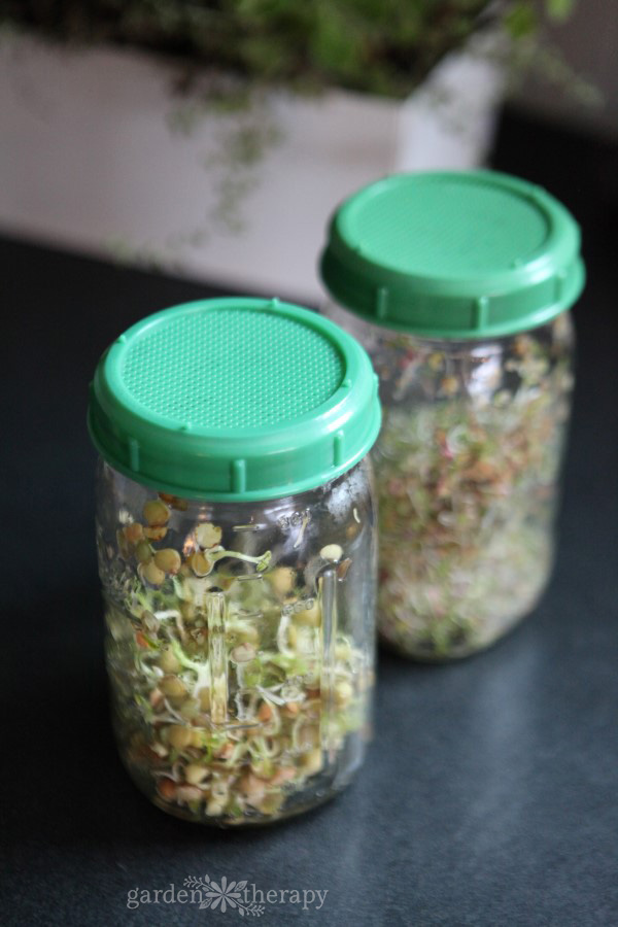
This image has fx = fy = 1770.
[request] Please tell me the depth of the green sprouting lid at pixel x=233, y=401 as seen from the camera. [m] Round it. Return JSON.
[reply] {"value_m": 0.59}
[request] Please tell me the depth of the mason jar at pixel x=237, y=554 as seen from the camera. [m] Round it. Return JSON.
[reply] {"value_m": 0.61}
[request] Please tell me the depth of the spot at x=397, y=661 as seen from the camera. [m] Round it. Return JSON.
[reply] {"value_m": 0.73}
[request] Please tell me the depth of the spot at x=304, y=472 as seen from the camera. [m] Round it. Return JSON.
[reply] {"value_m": 0.58}
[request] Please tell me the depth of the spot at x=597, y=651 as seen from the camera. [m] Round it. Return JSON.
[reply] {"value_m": 0.73}
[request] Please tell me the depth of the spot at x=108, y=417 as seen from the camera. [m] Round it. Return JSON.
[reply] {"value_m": 0.59}
